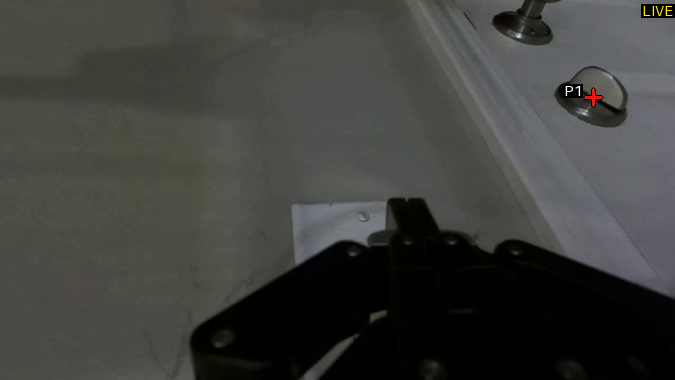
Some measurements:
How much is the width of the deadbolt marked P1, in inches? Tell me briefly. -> Around 2.3 inches, I'd say.
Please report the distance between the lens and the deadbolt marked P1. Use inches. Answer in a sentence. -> The deadbolt marked P1 sits about 13.6 inches away.
